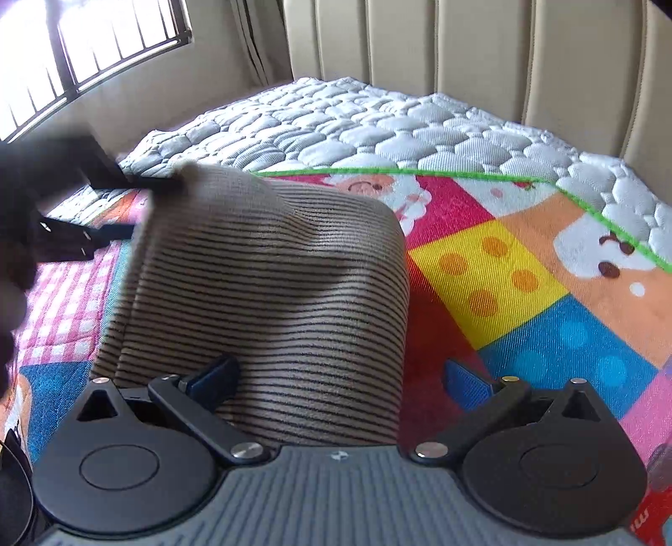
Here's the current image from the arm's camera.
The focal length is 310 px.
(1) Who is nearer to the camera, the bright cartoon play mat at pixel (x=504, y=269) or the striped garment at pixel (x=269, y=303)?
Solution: striped garment
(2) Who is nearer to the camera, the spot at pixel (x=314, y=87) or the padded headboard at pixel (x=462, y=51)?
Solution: padded headboard at pixel (x=462, y=51)
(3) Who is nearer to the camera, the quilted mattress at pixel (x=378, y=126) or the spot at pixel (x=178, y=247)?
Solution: spot at pixel (x=178, y=247)
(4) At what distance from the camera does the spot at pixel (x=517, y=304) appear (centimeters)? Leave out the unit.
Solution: 20.2
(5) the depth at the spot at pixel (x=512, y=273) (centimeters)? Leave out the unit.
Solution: 22.0
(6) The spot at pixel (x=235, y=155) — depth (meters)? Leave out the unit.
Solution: 0.438
